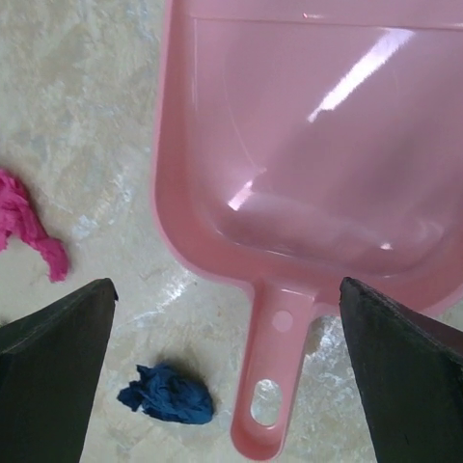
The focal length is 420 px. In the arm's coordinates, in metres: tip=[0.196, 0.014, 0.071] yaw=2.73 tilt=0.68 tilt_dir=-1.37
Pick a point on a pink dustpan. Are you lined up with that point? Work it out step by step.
Pink dustpan: at (353, 144)
Where the gripper would land, going straight down: (270, 267)
Error right in the image ≈ 0.031 m
Error up in the image ≈ 0.055 m
Image right, in the arm's axes = (cos(yaw), sin(yaw)) = (cos(2.73), sin(2.73)) = (-0.916, 0.400)
Image up, in the arm's axes = (-sin(yaw), cos(yaw)) = (-0.400, -0.916)
Move = error right × image right + error up × image up = 0.031 × (-0.916, 0.400) + 0.055 × (-0.400, -0.916) = (-0.050, -0.038) m
Target = tip + move = (0.196, 0.014) + (-0.050, -0.038) = (0.146, -0.024) m
Length of the move = √((-0.050)² + (-0.038)²) = 0.063 m
Lined up (within 0.02 m)? 0.063 ≥ 0.02, so no
